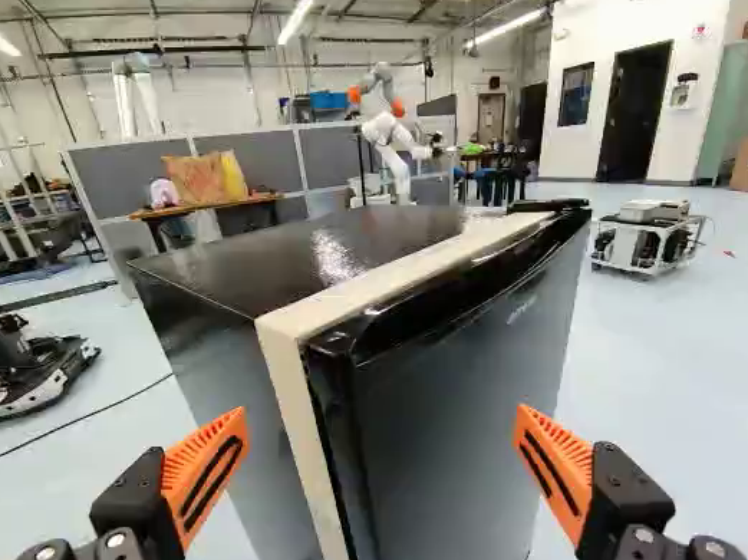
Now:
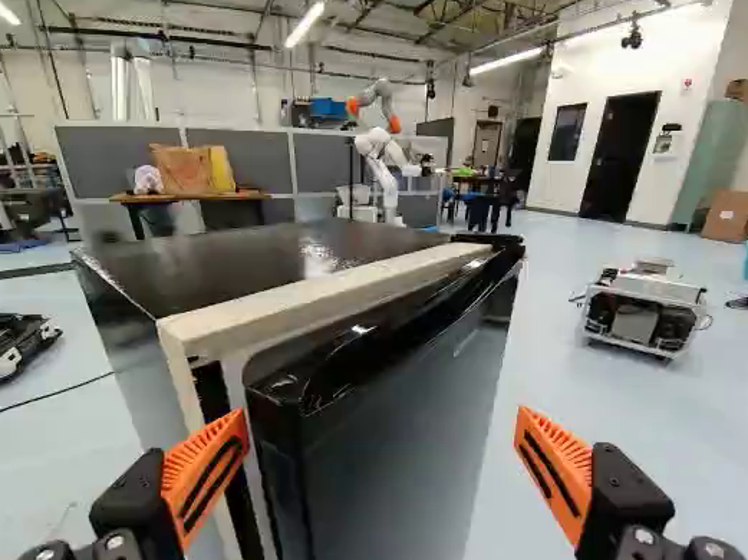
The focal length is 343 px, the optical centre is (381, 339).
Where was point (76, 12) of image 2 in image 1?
[72, 36]
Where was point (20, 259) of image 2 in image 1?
[50, 284]
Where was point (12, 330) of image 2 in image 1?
[54, 353]
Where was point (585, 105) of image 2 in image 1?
[591, 64]
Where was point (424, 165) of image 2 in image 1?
[434, 146]
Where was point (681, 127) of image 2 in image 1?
[697, 75]
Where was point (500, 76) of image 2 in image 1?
[499, 45]
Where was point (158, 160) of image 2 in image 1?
[171, 172]
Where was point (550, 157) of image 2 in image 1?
[560, 122]
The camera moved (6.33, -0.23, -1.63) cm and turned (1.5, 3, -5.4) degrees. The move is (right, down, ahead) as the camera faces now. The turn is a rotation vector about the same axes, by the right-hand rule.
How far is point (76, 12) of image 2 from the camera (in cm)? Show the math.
Match in image 1: (72, 36)
Lens distortion: too large to triangulate
Depth by eye ~ 486.2 cm
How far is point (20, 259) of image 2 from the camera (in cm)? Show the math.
Match in image 1: (50, 284)
Lens distortion: too large to triangulate
Depth by eye ~ 381.4 cm
